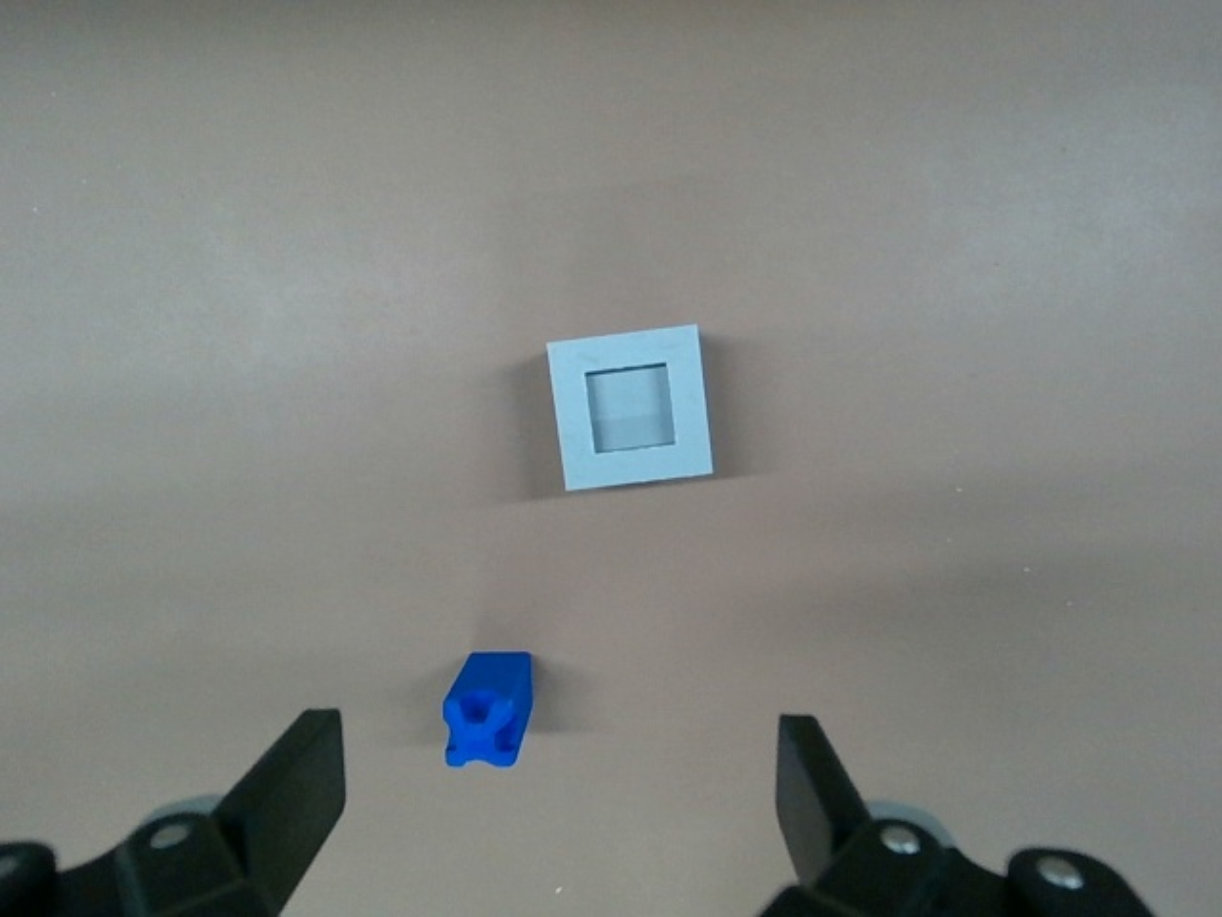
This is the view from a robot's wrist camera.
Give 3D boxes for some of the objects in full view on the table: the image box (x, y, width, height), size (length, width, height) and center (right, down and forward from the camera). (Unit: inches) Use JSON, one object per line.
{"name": "blue plastic block", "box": [443, 651, 90, 117], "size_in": [1.9, 1.9, 3.5], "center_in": [-3.1, 6.6, 19.8]}

